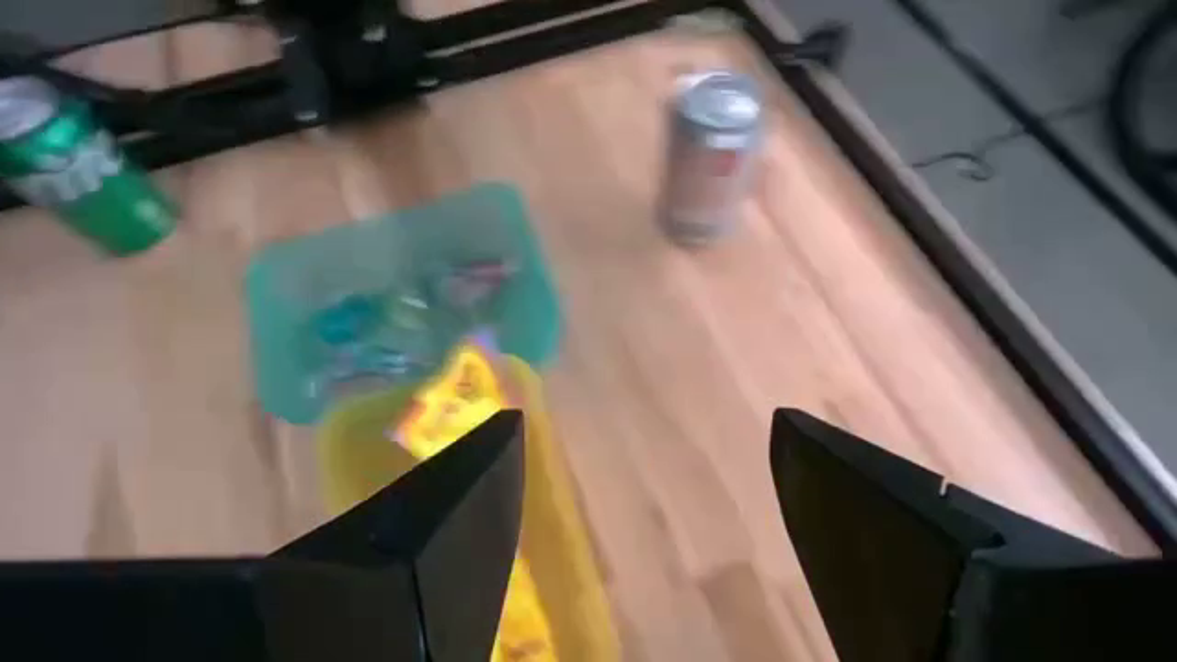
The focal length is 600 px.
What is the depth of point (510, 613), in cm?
33.6
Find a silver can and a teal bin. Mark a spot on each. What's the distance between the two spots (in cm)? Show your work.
Silver can: at (718, 118), depth ≈ 37.1 cm
Teal bin: at (370, 293), depth ≈ 43.7 cm
Difference across the image ≈ 26.4 cm
Depth difference = 43.7 − 37.1 = 6.6 cm
Total distance = √(difference across the image² + depth difference²) = √(26.4² + 6.6²) = 27.2 cm
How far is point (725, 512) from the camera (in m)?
0.381
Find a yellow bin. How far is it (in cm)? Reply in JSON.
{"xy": [365, 460], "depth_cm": 35.5}
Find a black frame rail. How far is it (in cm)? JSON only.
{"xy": [365, 56], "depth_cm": 50.4}
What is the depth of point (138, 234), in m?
0.449
